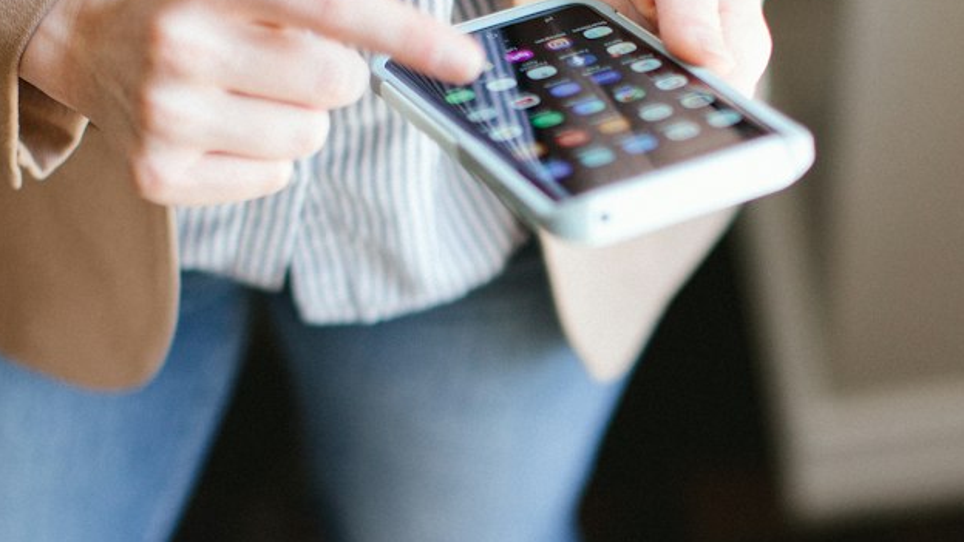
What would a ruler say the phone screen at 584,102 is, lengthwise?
around 10.5 cm

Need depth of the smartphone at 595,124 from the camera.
around 68.4 cm

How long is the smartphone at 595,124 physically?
around 12.3 cm

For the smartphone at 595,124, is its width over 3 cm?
yes

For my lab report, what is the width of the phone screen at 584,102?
around 5.3 cm

